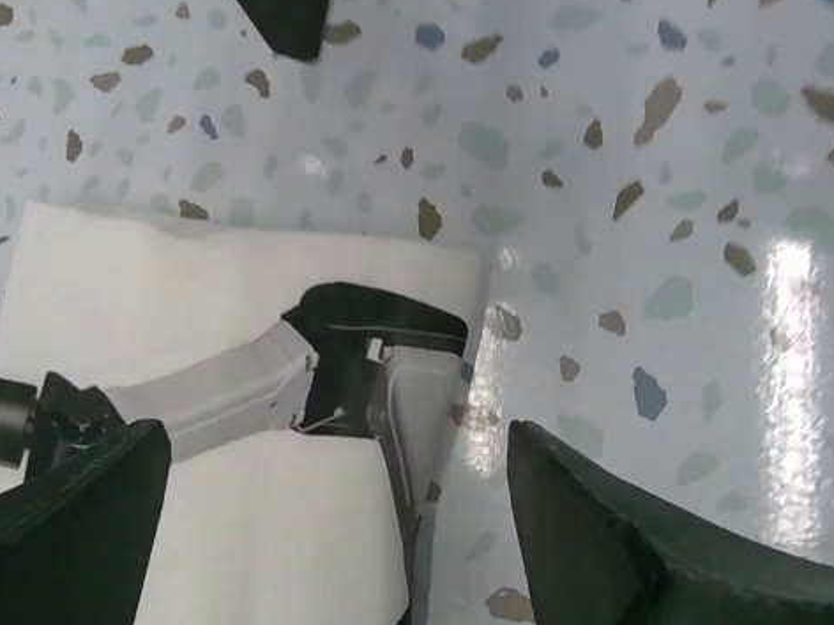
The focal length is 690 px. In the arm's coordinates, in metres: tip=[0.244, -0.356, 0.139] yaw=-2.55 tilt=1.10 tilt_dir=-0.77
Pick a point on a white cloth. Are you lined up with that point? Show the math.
White cloth: at (278, 546)
Spot straight below the gripper: (480, 452)
Error right in the image ≈ -0.070 m
Error up in the image ≈ -0.034 m
Image right, in the arm's axes = (cos(yaw), sin(yaw)) = (cos(-2.55), sin(-2.55)) = (-0.830, -0.558)
Image up, in the arm's axes = (-sin(yaw), cos(yaw)) = (0.558, -0.830)
Move = error right × image right + error up × image up = -0.070 × (-0.830, -0.558) + (-0.034) × (0.558, -0.830) = (0.039, 0.067) m
New position = tip + move = (0.244, -0.356) + (0.039, 0.067) = (0.283, -0.289) m
Length of the move = √(0.039² + 0.067²) = 0.078 m
Lined up (within 0.02 m)? 0.078 ≥ 0.02, so no
